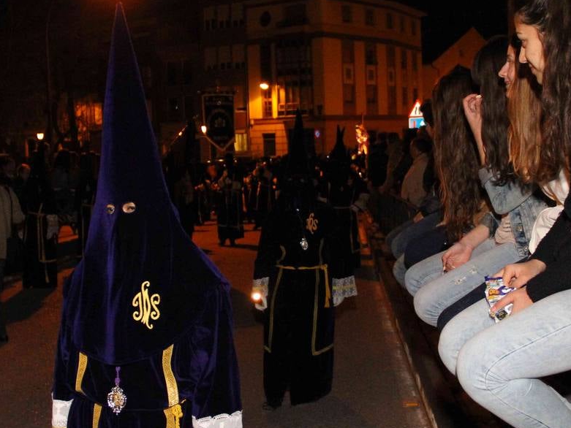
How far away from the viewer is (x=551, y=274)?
2449mm

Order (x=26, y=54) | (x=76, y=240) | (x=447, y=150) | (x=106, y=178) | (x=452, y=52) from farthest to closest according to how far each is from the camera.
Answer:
(x=452, y=52)
(x=26, y=54)
(x=76, y=240)
(x=447, y=150)
(x=106, y=178)

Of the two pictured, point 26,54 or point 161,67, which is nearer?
point 26,54

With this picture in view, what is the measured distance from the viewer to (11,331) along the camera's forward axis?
10.2m

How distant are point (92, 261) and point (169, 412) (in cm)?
72

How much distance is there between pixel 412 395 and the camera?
7213mm

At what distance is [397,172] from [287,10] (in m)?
55.2

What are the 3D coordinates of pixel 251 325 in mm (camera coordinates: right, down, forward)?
(-448, 1448, 10146)

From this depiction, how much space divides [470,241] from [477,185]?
20.0 inches

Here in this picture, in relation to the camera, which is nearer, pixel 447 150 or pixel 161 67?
pixel 447 150

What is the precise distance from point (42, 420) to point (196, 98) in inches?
2586

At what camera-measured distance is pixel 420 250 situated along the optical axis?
471cm

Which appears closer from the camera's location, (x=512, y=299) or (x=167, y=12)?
(x=512, y=299)

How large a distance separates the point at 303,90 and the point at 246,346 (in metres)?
57.2

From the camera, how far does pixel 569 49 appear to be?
2501 mm

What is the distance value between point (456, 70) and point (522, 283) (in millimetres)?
2151

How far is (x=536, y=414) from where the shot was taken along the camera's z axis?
2.47 metres

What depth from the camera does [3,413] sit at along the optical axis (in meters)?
6.79

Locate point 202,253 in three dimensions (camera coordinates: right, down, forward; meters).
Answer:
(-0.37, 0.18, 3.46)

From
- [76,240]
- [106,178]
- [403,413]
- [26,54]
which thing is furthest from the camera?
[26,54]

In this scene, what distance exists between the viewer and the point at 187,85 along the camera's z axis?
235 feet

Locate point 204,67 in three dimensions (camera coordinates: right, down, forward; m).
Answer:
(-7.45, -13.46, 70.05)

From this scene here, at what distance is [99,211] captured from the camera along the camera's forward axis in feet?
10.6
